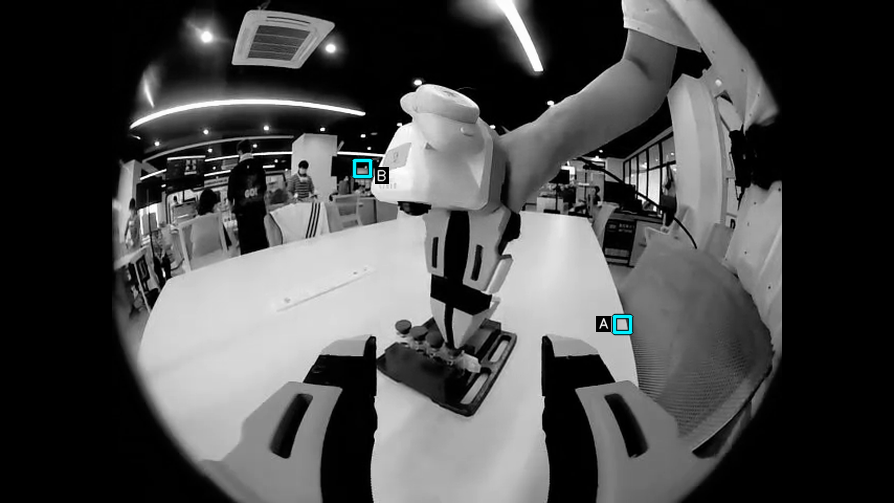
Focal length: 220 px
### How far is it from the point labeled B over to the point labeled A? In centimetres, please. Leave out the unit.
681.9

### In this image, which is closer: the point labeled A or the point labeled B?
point labeled A

